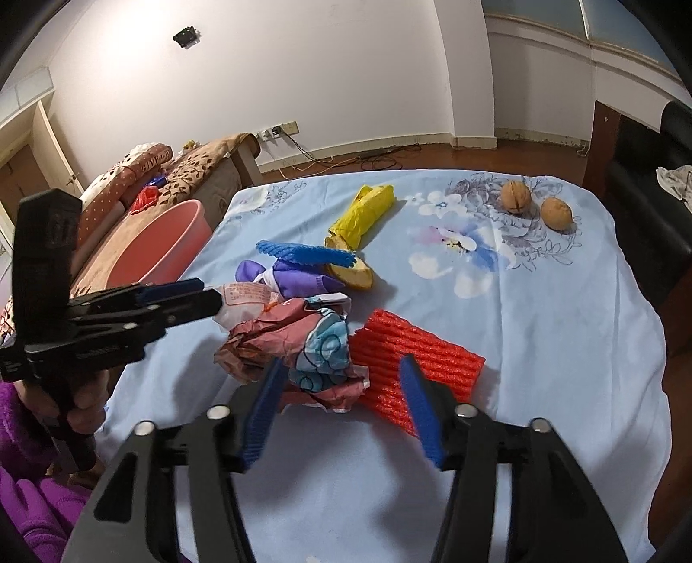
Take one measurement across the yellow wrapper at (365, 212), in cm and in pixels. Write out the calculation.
Actual size ≈ 3.2 cm
Endpoints: (352, 202), (376, 221)
Size in pixels = sqrt((376 - 352)^2 + (221 - 202)^2) = 31 px
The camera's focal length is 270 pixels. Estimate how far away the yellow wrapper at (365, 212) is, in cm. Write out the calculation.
Distance from the camera = focal length * actual size / size in pixels = 270 * 3.2 / 31 = 27.9 cm
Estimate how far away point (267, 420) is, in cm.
8.6
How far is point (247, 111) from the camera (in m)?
1.41
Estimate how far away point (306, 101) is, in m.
1.36
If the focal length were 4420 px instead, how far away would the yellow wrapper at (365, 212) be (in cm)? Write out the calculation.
Distance from the camera = focal length * actual size / size in pixels = 4420 * 3.2 / 31 = 456.3 cm
